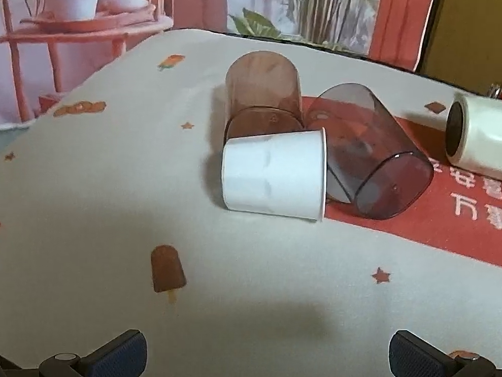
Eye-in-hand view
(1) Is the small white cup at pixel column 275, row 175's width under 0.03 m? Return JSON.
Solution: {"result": false}
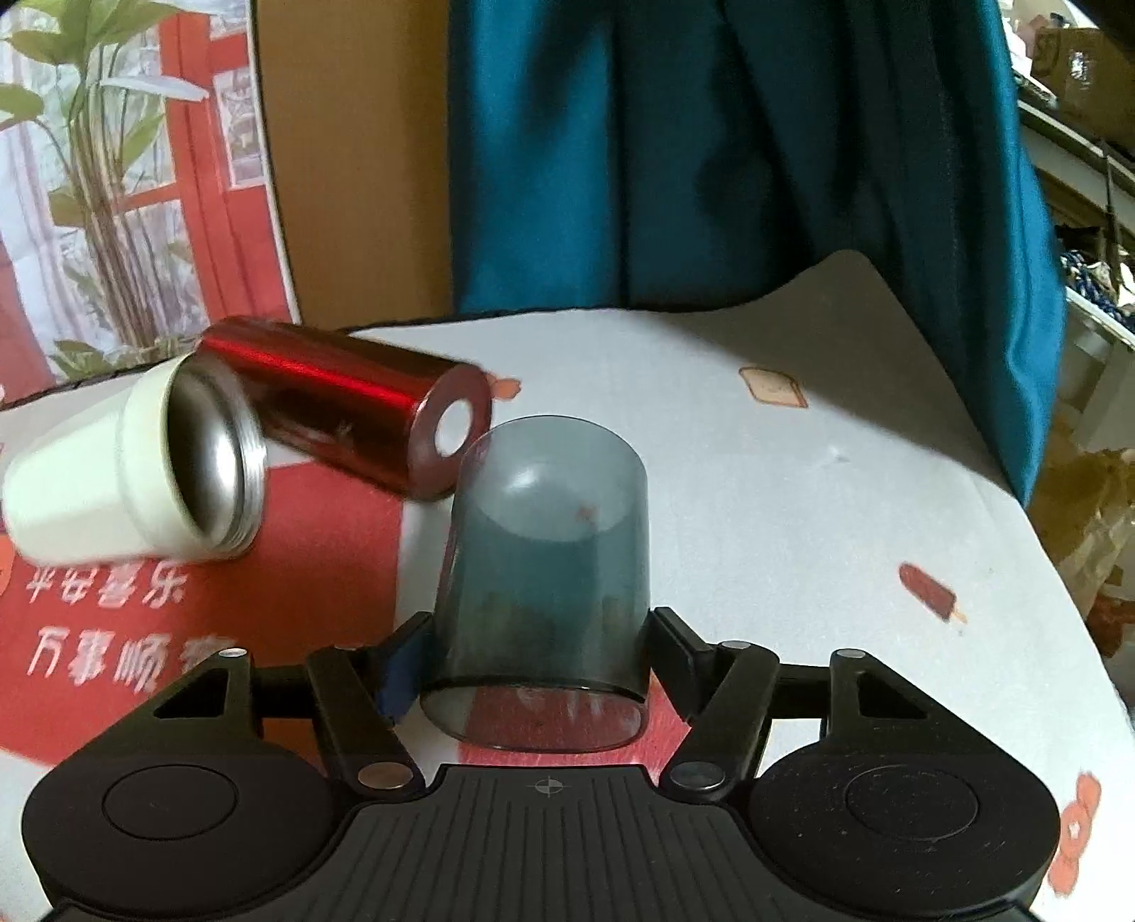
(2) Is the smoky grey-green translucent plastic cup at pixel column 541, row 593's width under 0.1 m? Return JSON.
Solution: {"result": true}
